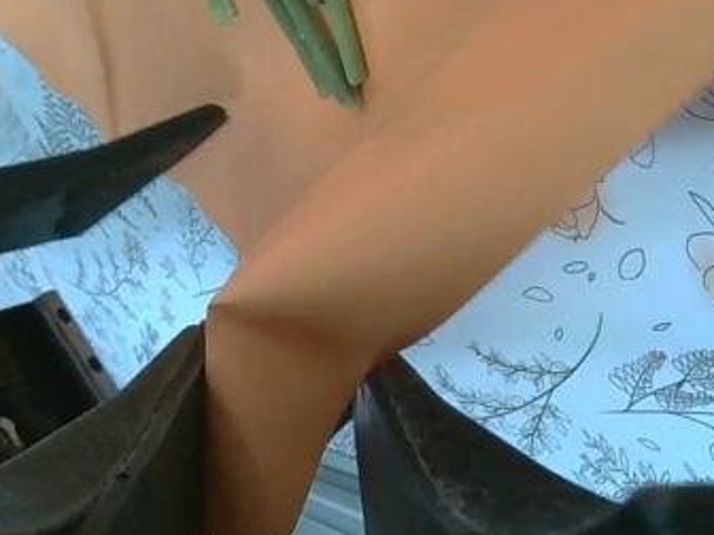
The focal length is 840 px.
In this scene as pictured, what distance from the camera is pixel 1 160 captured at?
0.508m

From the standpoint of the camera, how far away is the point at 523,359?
0.750ft

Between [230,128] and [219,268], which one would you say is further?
[219,268]

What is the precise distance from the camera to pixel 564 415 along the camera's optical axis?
22.7cm

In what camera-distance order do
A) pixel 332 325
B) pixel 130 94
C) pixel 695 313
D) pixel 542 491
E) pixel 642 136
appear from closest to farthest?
pixel 542 491 → pixel 332 325 → pixel 642 136 → pixel 695 313 → pixel 130 94

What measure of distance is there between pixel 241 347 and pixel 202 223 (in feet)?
0.692

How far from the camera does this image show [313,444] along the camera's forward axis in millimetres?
134

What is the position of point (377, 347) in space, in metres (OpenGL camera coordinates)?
(0.003, -0.013, -0.134)

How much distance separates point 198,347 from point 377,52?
0.357 ft

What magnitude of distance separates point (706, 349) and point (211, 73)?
0.562 ft

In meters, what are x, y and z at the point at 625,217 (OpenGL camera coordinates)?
(0.057, 0.011, -0.181)

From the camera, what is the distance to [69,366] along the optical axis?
10.90 inches

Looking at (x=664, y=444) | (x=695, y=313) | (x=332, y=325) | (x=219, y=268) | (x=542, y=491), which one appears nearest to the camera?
(x=542, y=491)

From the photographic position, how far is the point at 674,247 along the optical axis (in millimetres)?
176

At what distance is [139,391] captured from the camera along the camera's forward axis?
10.9 cm

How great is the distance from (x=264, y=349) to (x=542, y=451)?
134 millimetres

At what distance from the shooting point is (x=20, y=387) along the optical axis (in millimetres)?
247

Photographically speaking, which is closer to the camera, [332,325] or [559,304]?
[332,325]

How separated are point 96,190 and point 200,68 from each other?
59mm

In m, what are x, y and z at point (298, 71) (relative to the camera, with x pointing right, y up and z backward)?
(-0.017, 0.056, -0.238)

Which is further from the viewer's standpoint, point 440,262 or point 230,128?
point 230,128

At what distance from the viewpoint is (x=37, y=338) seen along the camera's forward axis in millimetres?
274

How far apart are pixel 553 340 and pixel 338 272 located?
101 mm
